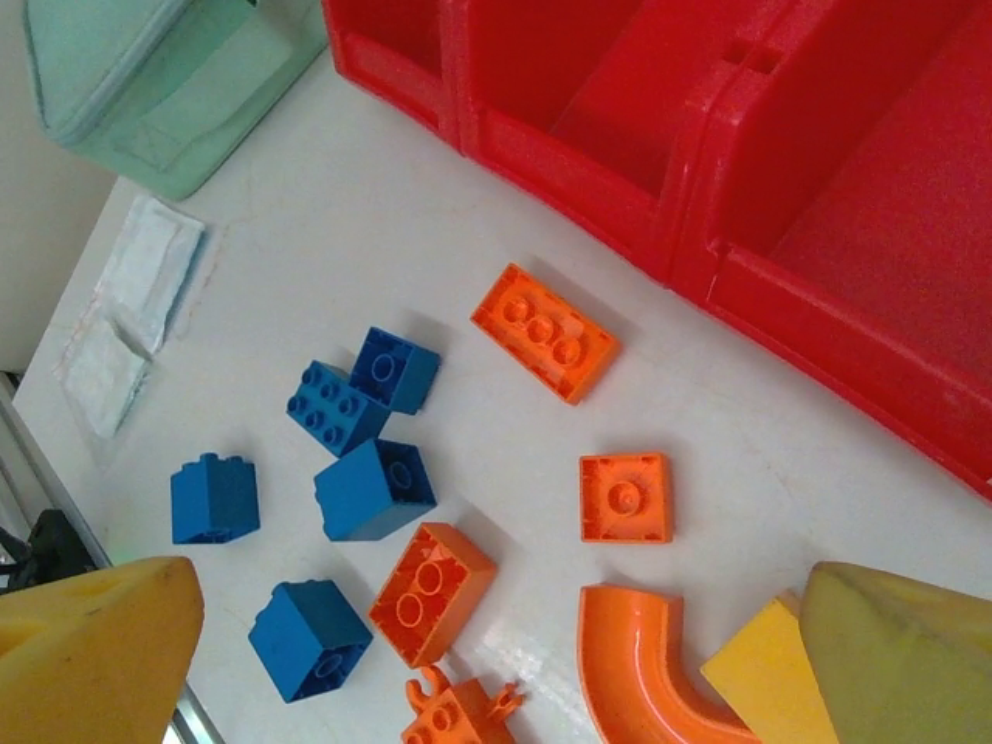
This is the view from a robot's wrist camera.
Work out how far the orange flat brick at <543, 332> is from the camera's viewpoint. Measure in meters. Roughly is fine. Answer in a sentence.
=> The camera sees the orange flat brick at <543, 332> at a depth of 0.26 m.
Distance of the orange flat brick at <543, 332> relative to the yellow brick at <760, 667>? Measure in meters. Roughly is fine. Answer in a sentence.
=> In the real scene, the yellow brick at <760, 667> and the orange flat brick at <543, 332> are separated by 0.14 m, point to point.
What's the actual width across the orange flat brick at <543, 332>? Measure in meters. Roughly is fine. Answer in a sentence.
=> To grasp the orange flat brick at <543, 332>, the gripper must open about 0.03 m.
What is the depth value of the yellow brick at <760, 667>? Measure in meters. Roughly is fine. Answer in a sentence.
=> The image puts the yellow brick at <760, 667> at a depth of 0.17 m.
